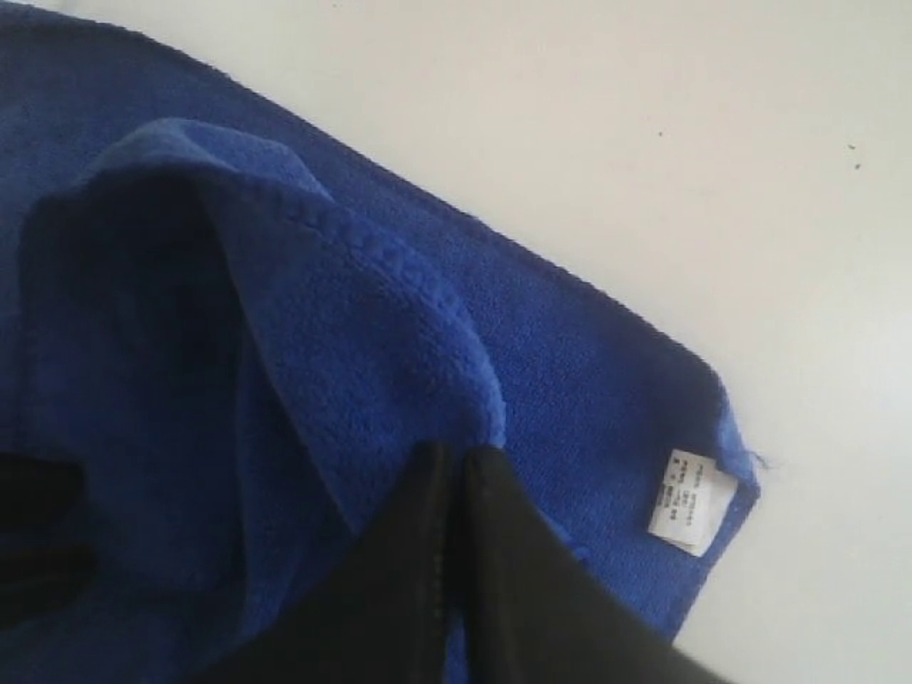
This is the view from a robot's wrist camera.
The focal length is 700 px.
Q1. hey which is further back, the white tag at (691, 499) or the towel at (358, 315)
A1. the white tag

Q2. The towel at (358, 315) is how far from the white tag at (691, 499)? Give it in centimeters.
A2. 12.7 centimeters

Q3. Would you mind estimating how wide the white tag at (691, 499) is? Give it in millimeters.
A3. 21 millimeters

